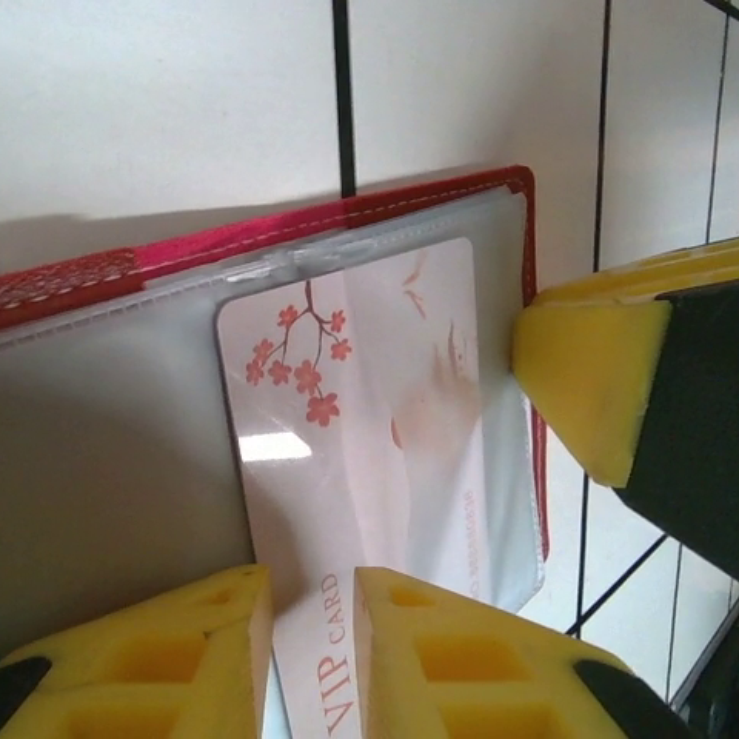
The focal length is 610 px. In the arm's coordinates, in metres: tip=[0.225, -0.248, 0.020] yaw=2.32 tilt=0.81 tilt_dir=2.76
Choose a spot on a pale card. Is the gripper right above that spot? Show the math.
Pale card: at (384, 447)
Spot straight below the gripper: (284, 580)
Gap right in the picture: about 0.023 m
Gap up in the picture: about 0.018 m
Picture right, in the arm's axes = (cos(yaw), sin(yaw)) = (cos(2.32), sin(2.32)) = (-0.681, 0.732)
Picture up, in the arm's axes = (-sin(yaw), cos(yaw)) = (-0.732, -0.681)
Move = gap right * picture right + gap up * picture up = 0.023 * (-0.681, 0.732) + 0.018 * (-0.732, -0.681) = (-0.029, 0.005) m
Target = tip + move = (0.225, -0.248) + (-0.029, 0.005) = (0.196, -0.243) m
Length of the move = sqrt((-0.029)^2 + 0.005^2) = 0.029 m
Lined up (within 0.02 m)? 0.029 >= 0.02, so no
